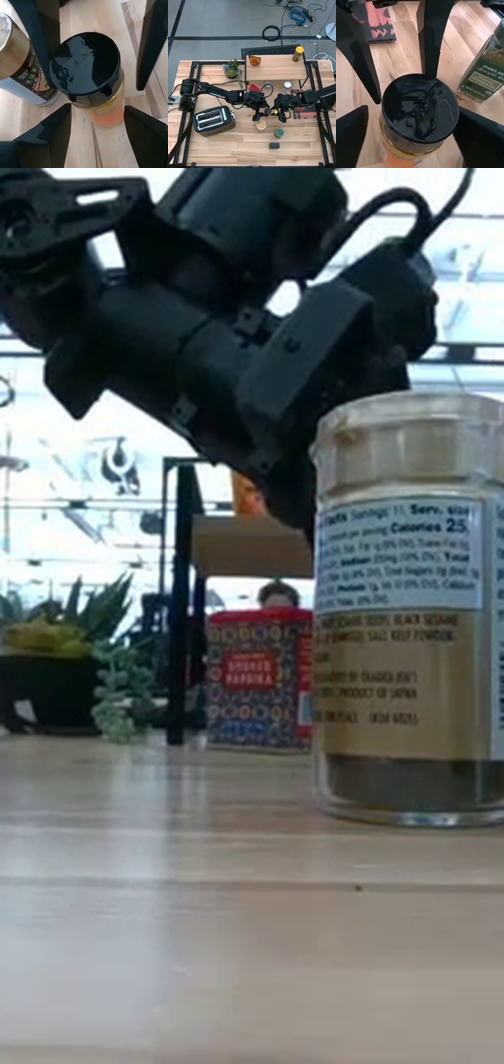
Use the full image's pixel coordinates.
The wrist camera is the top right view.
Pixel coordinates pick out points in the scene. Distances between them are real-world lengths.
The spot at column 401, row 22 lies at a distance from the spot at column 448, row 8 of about 24.6 cm.
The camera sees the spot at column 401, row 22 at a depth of 32.1 cm.
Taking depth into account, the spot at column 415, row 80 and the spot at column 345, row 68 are 17.7 cm apart.
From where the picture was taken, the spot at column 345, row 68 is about 22.0 cm away.
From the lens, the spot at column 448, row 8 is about 9.7 cm away.
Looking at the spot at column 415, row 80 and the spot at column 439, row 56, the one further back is the spot at column 439, row 56.
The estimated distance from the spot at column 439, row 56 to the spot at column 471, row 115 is 4.5 cm.
